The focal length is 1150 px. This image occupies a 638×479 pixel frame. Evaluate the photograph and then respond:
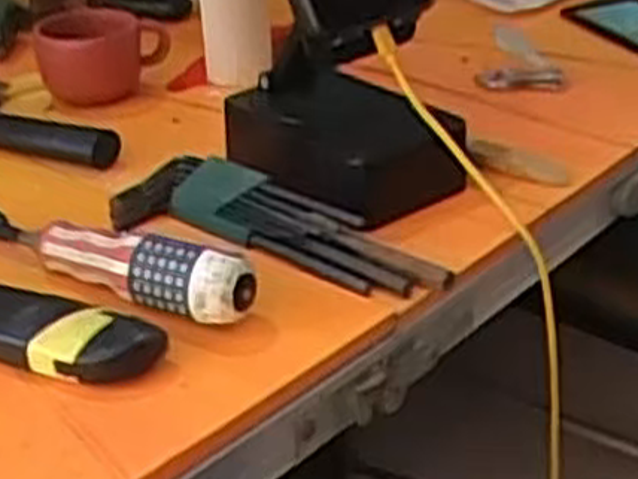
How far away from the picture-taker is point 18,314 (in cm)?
47.3

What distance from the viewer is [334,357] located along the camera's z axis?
46.7cm

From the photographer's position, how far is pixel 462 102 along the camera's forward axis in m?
0.706

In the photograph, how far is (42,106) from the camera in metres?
0.738

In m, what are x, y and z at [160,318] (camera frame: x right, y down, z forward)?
(-0.067, 0.033, 0.479)

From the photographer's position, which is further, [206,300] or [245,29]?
[245,29]

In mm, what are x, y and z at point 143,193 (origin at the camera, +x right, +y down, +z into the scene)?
(-88, -23, 572)

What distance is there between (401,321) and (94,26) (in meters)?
0.326

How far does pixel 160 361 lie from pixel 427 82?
34.1 cm

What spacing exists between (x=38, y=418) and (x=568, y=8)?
0.512 meters

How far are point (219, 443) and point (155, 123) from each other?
31.2 centimetres

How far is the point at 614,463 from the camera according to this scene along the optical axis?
3.802 feet

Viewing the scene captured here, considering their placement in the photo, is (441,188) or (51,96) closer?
(441,188)

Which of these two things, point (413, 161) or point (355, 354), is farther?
point (413, 161)

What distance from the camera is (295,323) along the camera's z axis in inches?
19.21

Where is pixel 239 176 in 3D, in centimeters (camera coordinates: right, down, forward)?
(-4.0, -3.1, 57.1)

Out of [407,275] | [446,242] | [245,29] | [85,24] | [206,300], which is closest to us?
[206,300]

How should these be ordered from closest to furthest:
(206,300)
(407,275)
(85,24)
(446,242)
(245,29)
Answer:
(206,300), (407,275), (446,242), (85,24), (245,29)

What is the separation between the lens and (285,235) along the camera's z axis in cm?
53.9

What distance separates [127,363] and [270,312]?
0.077 m

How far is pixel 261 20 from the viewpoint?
0.817 meters

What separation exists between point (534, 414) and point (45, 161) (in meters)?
0.784

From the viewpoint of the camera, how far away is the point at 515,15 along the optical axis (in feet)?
2.548
